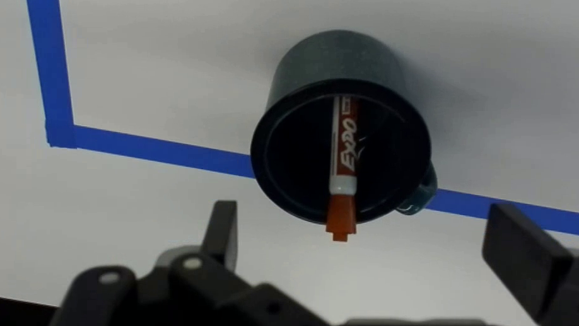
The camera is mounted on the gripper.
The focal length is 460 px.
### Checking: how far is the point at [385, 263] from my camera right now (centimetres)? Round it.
Depth: 44 centimetres.

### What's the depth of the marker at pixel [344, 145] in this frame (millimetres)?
About 285 millimetres from the camera.

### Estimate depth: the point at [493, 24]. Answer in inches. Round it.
About 12 inches.

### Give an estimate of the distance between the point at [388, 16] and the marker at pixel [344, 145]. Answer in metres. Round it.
It's about 0.10 metres.

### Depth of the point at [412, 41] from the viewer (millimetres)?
Its depth is about 319 millimetres.

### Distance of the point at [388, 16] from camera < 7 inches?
No

